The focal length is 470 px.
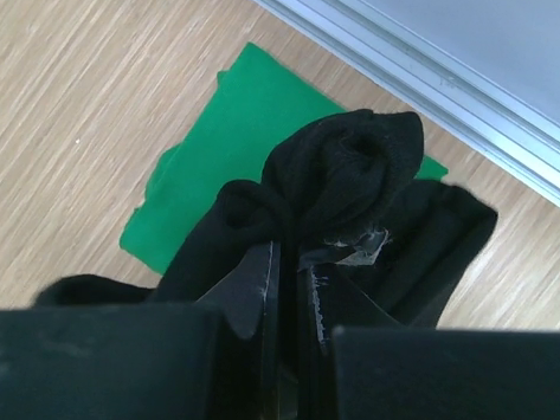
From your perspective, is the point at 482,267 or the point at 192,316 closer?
the point at 192,316

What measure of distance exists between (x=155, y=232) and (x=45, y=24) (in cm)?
23.5

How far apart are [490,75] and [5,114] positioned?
0.421 meters

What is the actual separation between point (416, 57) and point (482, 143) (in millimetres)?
95

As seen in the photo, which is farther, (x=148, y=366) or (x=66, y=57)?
(x=66, y=57)

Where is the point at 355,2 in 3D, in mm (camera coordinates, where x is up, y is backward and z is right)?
(180, -392, 66)

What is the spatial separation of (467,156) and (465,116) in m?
0.040

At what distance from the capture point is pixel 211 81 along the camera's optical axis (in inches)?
14.87

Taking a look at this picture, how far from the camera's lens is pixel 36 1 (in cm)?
42.2

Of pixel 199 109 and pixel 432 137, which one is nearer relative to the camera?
pixel 432 137

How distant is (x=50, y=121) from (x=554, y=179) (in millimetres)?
416

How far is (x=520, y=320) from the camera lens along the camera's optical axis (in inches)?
12.47

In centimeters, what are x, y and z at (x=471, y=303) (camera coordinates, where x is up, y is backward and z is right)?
(-6.6, -32.4, 13.5)

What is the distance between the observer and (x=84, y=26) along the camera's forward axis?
0.408 metres

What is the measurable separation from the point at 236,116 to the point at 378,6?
16.6 cm

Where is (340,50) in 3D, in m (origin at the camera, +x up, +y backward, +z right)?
(0.131, -0.372, 0.049)

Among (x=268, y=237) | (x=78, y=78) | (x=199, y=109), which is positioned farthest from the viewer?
(x=78, y=78)

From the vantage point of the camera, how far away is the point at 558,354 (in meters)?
0.032

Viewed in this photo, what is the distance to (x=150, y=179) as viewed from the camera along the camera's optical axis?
0.372 meters

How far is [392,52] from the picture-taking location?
37.9 centimetres

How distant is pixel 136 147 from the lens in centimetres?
38.9

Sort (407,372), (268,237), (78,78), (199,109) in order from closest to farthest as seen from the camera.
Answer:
(407,372)
(268,237)
(199,109)
(78,78)

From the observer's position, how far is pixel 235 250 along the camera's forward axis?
0.129 metres
